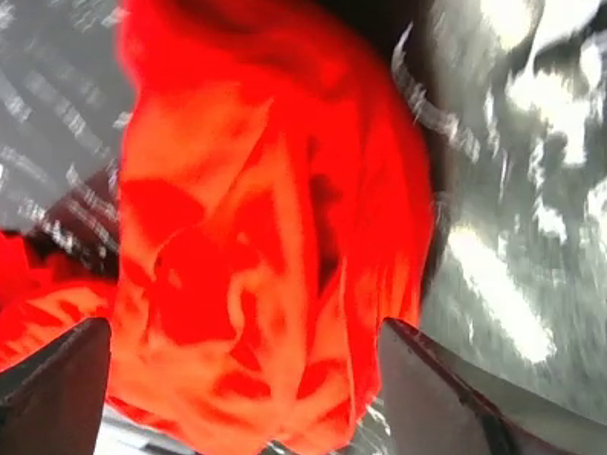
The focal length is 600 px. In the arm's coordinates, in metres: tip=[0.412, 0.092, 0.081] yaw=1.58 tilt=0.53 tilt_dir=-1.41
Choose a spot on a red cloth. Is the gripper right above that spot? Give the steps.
Red cloth: pixel (275, 197)
Going straight down, the gripper lands at: (333, 188)
Offset right in the image: about -0.018 m
Offset up in the image: about -0.014 m
Image right, in the arm's axes = (cos(yaw), sin(yaw)) = (cos(1.58), sin(1.58)) = (-0.009, 1.000)
Image up, in the arm's axes = (-sin(yaw), cos(yaw)) = (-1.000, -0.009)
Move = offset right * image right + offset up * image up = -0.018 * (-0.009, 1.000) + (-0.014) * (-1.000, -0.009) = (0.014, -0.018) m
New position = tip + move = (0.412, 0.092) + (0.014, -0.018) = (0.426, 0.074) m
Length of the move = sqrt(0.014^2 + (-0.018)^2) = 0.023 m
Lined up (within 0.02 m)? 0.023 >= 0.02, so no
